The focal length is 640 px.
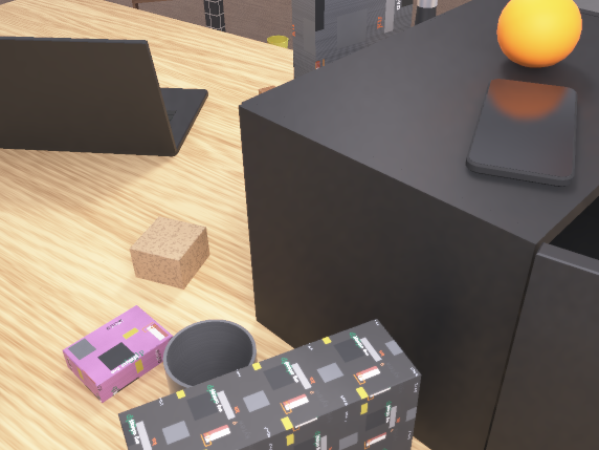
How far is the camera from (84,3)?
65.03 inches

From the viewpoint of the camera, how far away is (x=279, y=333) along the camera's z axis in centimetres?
71.3

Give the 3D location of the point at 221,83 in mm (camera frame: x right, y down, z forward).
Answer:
(-152, -275, 1251)

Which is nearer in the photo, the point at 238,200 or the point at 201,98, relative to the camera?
the point at 238,200

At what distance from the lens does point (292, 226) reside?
600 millimetres

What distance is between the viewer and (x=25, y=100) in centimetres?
97.2

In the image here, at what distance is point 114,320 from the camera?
27.78 inches

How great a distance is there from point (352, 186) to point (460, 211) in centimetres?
10.0

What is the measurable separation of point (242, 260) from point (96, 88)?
0.349m

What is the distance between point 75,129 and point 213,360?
0.539 meters

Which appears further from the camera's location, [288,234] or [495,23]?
[495,23]

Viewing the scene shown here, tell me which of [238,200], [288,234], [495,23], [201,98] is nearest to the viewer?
[288,234]

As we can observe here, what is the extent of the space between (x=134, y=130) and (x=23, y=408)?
47.9 cm

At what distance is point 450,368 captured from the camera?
529 millimetres

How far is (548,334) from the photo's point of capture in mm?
434

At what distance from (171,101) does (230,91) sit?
0.119 metres

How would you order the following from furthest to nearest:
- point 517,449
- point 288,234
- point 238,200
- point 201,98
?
point 201,98, point 238,200, point 288,234, point 517,449

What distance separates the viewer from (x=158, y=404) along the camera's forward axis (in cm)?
45.5

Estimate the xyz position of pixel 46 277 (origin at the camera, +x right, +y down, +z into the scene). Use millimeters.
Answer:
(-315, 65, 806)

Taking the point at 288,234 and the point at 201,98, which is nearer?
the point at 288,234

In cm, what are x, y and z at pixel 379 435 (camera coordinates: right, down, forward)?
(6.1, 16.1, 49.4)

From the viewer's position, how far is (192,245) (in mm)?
779

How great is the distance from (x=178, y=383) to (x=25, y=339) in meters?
0.270
